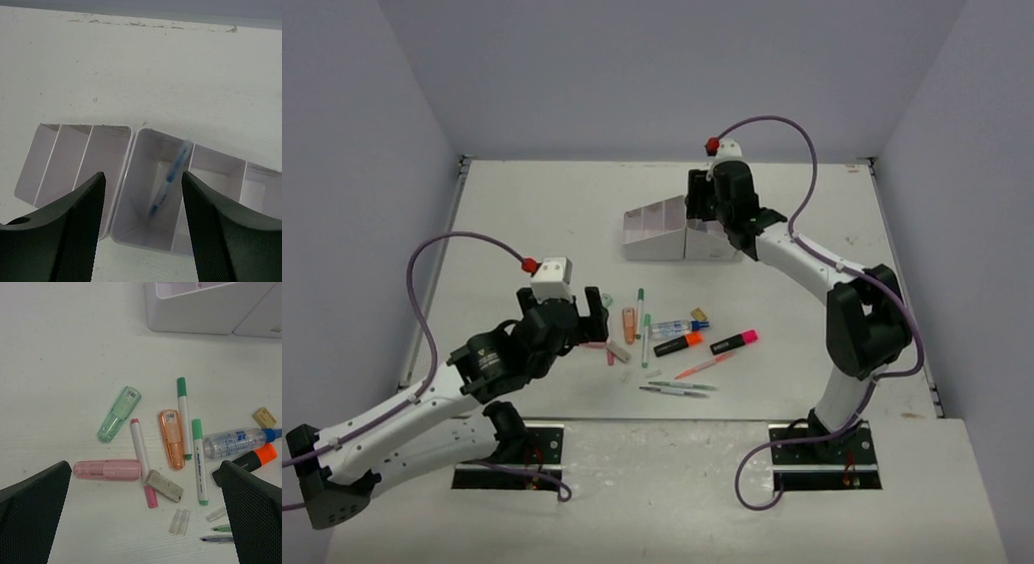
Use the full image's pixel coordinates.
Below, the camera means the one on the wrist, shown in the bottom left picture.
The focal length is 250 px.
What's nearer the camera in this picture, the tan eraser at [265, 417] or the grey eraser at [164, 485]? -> Closer: the grey eraser
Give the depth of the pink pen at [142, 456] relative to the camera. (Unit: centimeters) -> 33.8 cm or so.
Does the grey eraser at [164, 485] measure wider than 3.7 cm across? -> nope
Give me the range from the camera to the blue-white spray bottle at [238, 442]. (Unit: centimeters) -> Around 35.4 cm.
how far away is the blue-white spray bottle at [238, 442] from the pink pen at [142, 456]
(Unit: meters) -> About 0.138 m.
